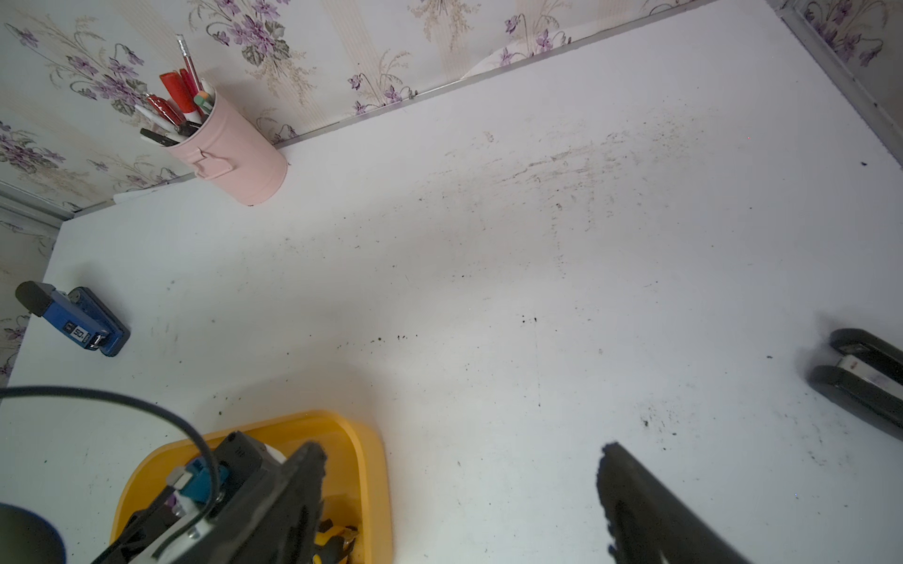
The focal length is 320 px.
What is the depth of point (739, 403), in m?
0.261
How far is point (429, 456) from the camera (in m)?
0.300
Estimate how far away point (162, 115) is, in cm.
38.4
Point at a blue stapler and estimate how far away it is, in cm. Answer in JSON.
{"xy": [95, 333], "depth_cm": 41.1}
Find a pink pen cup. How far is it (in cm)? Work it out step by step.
Location: (227, 151)
Edges: (210, 180), (258, 131)
Span in the image = √((258 - 210)² + (180 - 131)²) = 69 px
Actual span ≈ 8.6 cm
Depth = focal length × actual span / span in the image = 320 × 8.6 / 69 = 39.9 cm
